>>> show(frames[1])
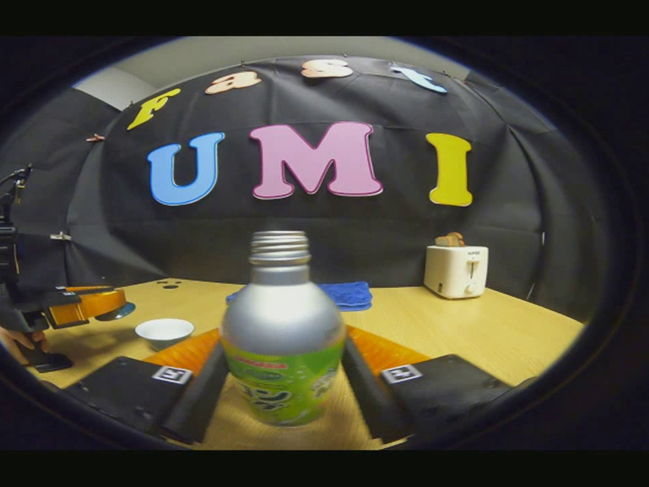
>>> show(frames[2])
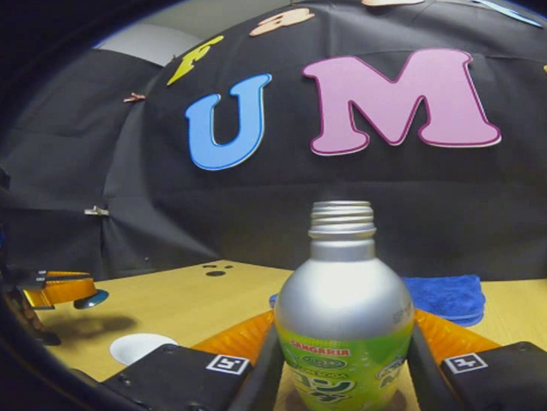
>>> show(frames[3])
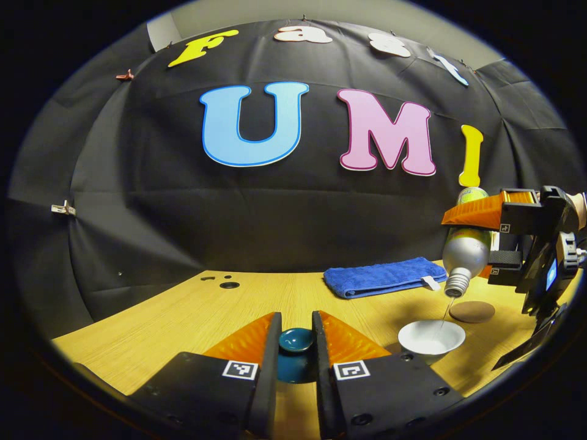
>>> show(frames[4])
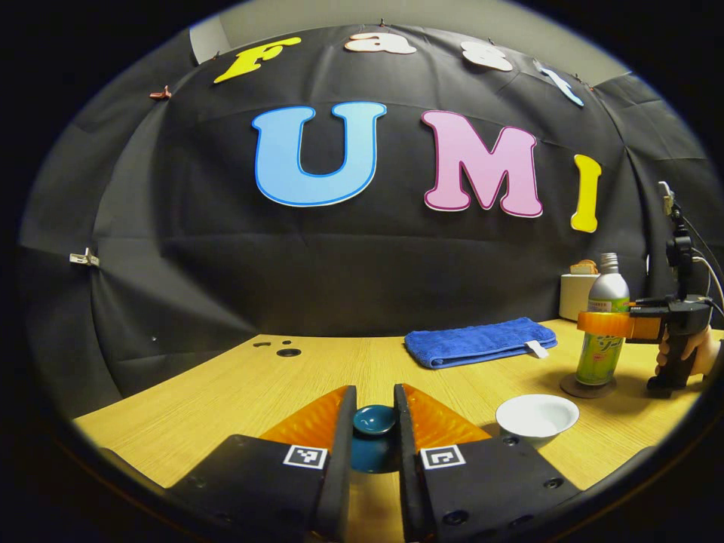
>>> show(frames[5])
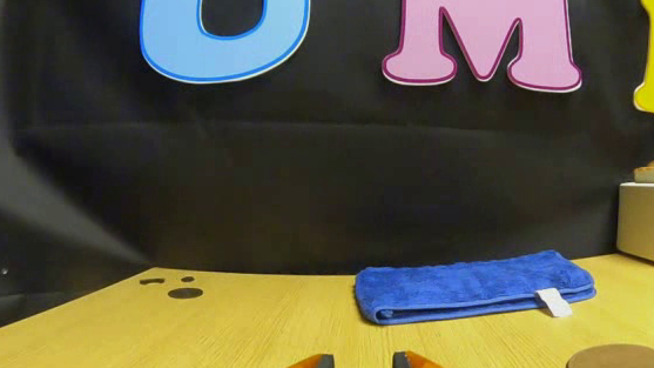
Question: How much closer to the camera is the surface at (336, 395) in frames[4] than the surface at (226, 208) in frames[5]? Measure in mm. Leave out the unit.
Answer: 497

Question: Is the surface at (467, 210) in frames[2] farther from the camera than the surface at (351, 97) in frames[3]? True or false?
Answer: False

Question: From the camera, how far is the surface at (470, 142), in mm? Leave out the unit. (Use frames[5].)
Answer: 591

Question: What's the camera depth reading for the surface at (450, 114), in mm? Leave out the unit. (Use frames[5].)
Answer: 579

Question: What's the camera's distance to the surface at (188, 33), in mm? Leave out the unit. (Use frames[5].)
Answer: 536

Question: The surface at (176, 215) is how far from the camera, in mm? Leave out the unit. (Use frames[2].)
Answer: 665

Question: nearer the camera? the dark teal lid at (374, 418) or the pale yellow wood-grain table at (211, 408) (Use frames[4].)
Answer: dark teal lid

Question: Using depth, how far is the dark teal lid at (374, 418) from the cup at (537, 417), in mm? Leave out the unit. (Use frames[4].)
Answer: 165

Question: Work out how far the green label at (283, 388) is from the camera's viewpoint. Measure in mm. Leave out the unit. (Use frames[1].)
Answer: 87

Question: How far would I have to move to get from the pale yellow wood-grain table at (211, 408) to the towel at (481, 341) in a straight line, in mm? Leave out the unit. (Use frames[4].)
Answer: 519

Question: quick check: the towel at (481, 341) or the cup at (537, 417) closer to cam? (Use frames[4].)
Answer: cup

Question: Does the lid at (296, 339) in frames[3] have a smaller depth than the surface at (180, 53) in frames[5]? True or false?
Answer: True

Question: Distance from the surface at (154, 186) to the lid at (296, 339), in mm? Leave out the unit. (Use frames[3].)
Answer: 648

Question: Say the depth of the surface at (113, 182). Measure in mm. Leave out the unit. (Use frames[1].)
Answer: 463

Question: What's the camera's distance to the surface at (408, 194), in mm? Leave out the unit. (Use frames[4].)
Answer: 534

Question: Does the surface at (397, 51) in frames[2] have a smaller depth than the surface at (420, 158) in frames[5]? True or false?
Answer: True

